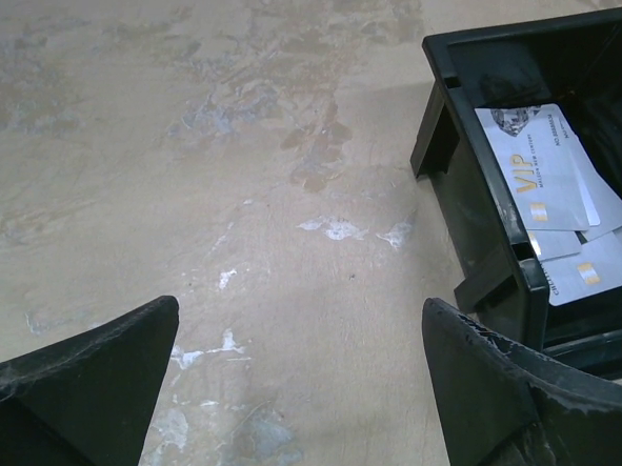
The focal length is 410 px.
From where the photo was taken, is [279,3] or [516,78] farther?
[279,3]

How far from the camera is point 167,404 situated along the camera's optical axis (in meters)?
0.213

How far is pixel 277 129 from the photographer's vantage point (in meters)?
0.285

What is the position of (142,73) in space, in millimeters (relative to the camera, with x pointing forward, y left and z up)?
(311, 127, 120)

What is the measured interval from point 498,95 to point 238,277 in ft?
0.630

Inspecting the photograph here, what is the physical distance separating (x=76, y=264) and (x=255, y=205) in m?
0.113

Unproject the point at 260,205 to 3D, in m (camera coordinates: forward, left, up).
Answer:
(0.260, 0.032, 0.017)

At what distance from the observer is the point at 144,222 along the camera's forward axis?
0.258 meters

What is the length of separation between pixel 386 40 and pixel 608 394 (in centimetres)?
30.9

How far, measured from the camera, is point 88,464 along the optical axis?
92mm

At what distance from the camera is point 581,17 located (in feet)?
0.699

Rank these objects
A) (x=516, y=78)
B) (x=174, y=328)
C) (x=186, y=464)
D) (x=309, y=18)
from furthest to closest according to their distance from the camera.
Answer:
(x=309, y=18), (x=516, y=78), (x=186, y=464), (x=174, y=328)

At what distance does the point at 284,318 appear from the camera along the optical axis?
23.0cm

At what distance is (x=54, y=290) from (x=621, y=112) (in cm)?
34.1

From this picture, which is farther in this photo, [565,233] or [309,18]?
[309,18]

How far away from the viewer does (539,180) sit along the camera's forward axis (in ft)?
0.756

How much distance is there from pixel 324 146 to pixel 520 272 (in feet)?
0.523

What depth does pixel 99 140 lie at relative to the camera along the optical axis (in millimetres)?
286

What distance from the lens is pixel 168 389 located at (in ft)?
0.709

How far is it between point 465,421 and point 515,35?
0.197 meters

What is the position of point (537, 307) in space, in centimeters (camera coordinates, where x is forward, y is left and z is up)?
(15.5, -8.8, -2.9)

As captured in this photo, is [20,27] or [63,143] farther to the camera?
[20,27]

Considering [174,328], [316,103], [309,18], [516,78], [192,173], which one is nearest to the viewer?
[174,328]
